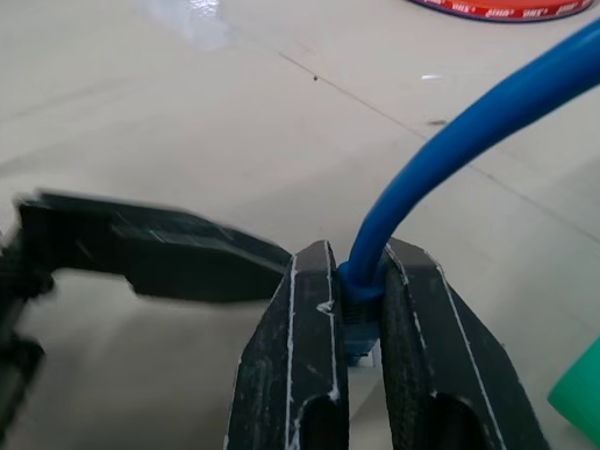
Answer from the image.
- camera-to-point at (264, 318) distance: 7.3cm
- the point at (219, 276) depth (from camera): 11.2cm
- camera distance the point at (454, 2) minus the point at (554, 256): 15.5cm
- distance from camera to the point at (508, 319): 14.6cm
